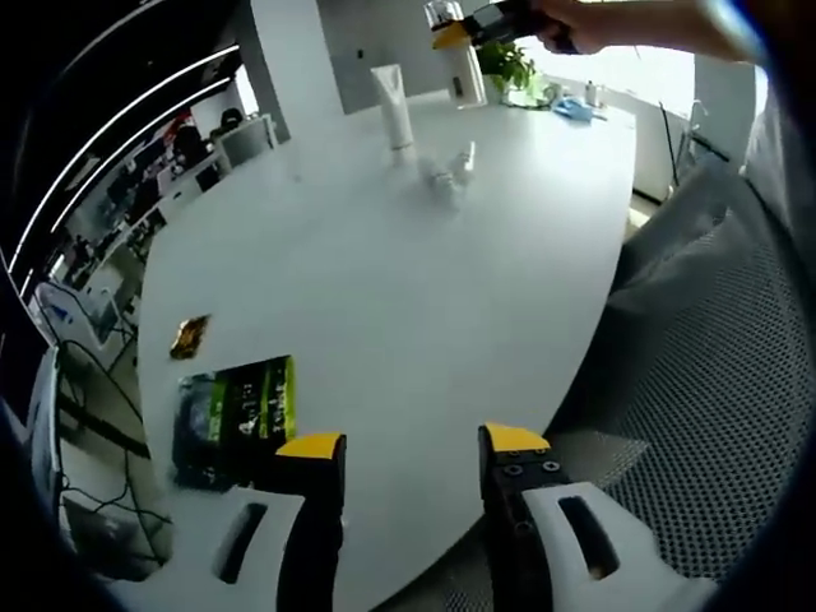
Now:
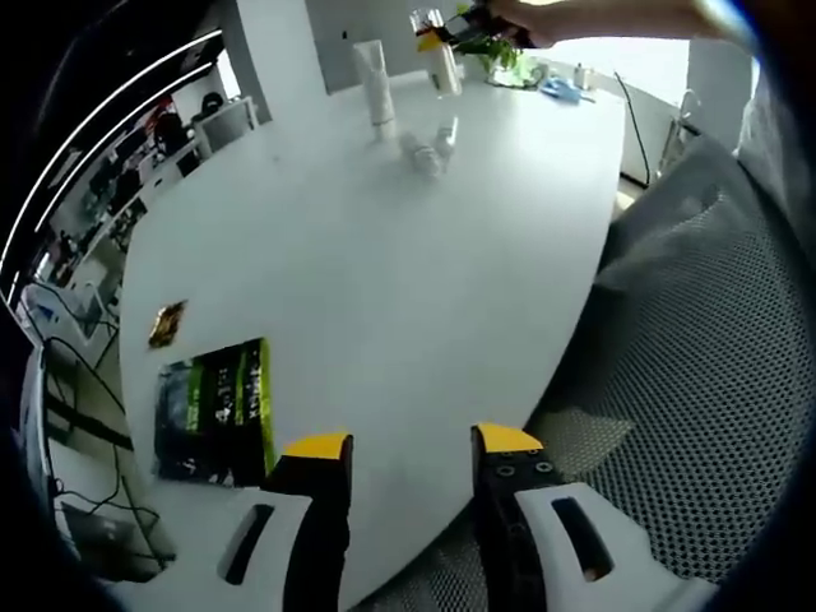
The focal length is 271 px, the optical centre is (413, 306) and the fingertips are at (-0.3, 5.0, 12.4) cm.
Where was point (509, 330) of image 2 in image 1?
[525, 349]
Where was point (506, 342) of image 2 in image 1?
[523, 359]
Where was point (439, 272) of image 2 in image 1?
[457, 294]
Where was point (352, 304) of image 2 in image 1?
[374, 324]
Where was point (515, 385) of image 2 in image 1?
[532, 400]
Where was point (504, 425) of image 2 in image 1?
[512, 427]
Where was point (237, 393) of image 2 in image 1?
[262, 407]
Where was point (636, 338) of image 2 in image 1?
[650, 359]
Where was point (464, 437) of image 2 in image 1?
[473, 440]
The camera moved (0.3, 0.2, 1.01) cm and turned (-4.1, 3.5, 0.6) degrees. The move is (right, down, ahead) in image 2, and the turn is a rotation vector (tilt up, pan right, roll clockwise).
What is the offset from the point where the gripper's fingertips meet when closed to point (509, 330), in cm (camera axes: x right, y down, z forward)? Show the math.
In image 1: (525, 349)
Lens distortion: small
Without the rotation = (525, 349) rotated by (4.1, -3.5, -0.6) degrees = (506, 328)
Shift in x = 506 - 509 = -3 px, too small to triangulate
Estimated depth ≈ 17.7 cm
Right of the camera ≈ 6.6 cm
Down from the camera ≈ 1.7 cm
Offset = (right, down, depth) - fingertips = (6.6, 1.7, 17.7) - (-0.3, 5.0, 12.4) = (6.9, -3.3, 5.3) cm
Would the fingertips close on that exact spot? no
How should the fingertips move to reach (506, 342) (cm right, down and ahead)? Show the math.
In image 1: (523, 359)
Lens distortion: small
Without the rotation = (523, 359) rotated by (4.1, -3.5, -0.6) degrees = (503, 337)
Shift in y = 337 - 342 = -5 px, too small to triangulate
Estimated depth ≈ 17.3 cm
Right of the camera ≈ 6.3 cm
Down from the camera ≈ 2.4 cm
Offset = (right, down, depth) - fingertips = (6.3, 2.4, 17.3) - (-0.3, 5.0, 12.4) = (6.6, -2.6, 4.9) cm
Would the fingertips close on that exact spot? no
